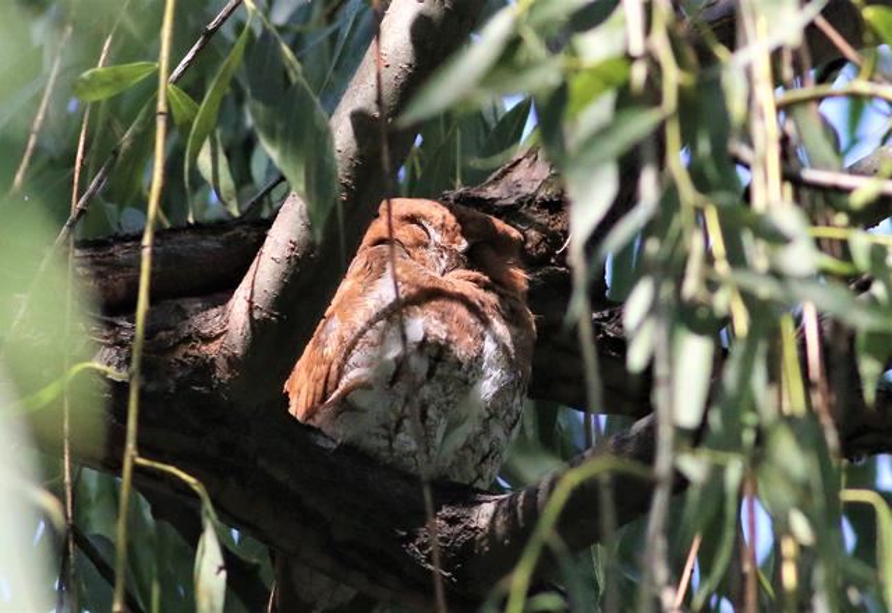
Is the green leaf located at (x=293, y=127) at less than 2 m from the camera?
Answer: Yes.
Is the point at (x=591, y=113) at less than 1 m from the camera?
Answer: Yes.
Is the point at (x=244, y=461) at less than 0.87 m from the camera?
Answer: No.
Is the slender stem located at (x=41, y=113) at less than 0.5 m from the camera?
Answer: No.
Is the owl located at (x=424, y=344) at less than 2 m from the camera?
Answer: Yes.
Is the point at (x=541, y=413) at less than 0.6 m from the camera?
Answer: No.
